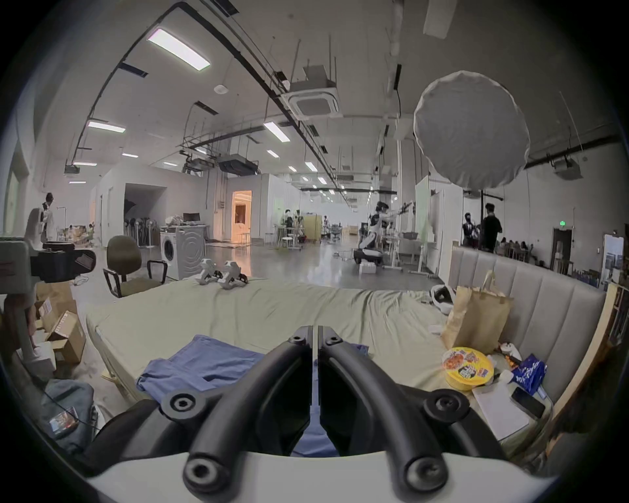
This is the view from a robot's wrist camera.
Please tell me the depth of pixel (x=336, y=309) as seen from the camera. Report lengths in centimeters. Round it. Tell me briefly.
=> Along the camera's viewing axis, pixel (x=336, y=309) is 92 centimeters out.
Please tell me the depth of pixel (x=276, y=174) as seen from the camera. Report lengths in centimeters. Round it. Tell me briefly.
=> Along the camera's viewing axis, pixel (x=276, y=174) is 764 centimeters out.
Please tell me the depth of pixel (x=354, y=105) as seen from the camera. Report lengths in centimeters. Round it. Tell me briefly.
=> Along the camera's viewing axis, pixel (x=354, y=105) is 493 centimeters out.
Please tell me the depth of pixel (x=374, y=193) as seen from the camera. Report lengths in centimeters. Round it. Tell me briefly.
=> Along the camera's viewing axis, pixel (x=374, y=193) is 706 centimeters out.
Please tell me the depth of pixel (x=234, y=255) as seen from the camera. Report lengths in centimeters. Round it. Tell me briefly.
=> Along the camera's viewing axis, pixel (x=234, y=255) is 492 centimeters out.
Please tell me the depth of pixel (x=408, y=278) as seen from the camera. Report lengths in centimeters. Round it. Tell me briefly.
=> Along the camera's viewing axis, pixel (x=408, y=278) is 326 centimeters out.
